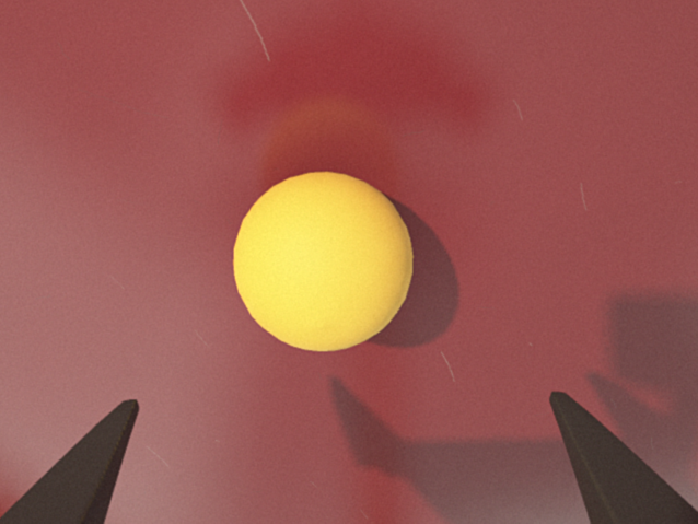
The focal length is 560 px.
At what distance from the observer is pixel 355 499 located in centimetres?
30.6

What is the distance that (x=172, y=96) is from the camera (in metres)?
0.167

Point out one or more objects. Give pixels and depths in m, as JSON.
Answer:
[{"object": "ball", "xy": [323, 262], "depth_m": 0.144}]

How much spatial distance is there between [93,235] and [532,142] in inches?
6.04

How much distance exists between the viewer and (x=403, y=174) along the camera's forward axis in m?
0.183

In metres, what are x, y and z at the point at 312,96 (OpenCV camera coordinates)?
(-0.011, -0.050, 0.167)

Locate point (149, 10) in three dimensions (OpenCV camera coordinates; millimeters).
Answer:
(-55, -69, 152)

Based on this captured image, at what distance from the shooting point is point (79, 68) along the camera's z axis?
16.2 cm

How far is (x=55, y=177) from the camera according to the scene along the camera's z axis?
0.185 metres

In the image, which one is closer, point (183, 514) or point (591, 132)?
point (591, 132)

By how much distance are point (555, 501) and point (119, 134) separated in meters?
0.284

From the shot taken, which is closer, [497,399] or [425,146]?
[425,146]

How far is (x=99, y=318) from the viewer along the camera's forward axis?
224mm

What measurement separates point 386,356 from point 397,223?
93 mm

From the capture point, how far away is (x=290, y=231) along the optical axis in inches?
5.75

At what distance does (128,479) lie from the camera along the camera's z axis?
29.6 cm

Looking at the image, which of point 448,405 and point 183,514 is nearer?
point 448,405

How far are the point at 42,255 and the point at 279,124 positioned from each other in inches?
4.12
